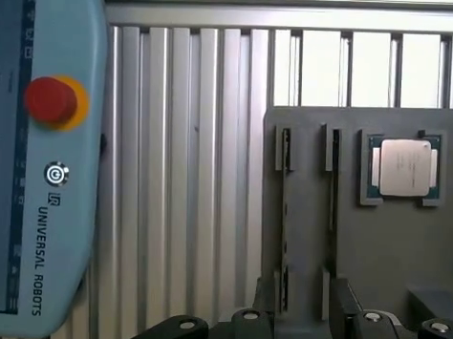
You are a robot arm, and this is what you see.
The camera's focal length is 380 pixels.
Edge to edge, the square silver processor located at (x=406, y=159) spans 3.9 cm.
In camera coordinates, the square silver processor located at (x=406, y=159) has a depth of 27.9 cm.
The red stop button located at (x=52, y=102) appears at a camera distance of 23.9 cm.
